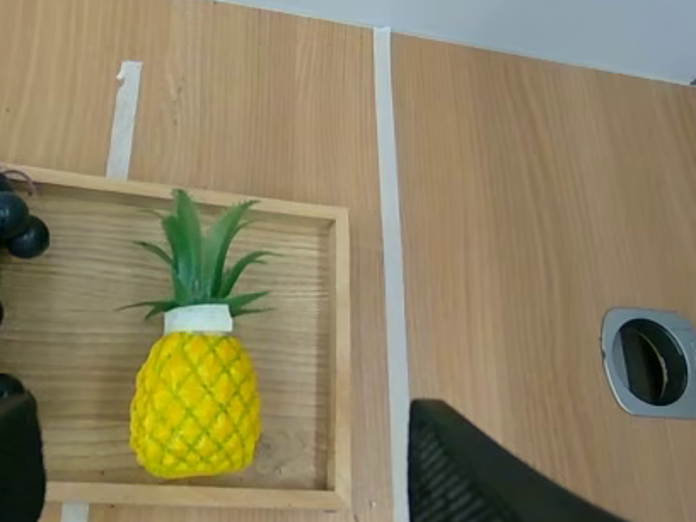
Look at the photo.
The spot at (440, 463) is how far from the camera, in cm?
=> The depth is 9.8 cm.
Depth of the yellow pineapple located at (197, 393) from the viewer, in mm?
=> Close to 277 mm.
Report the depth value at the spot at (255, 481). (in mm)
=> About 327 mm from the camera.
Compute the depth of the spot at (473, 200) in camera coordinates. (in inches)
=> The depth is 17.1 in.
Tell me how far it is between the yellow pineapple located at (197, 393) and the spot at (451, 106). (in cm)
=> Around 27.6 cm, point to point.
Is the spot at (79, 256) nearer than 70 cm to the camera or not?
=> Yep.
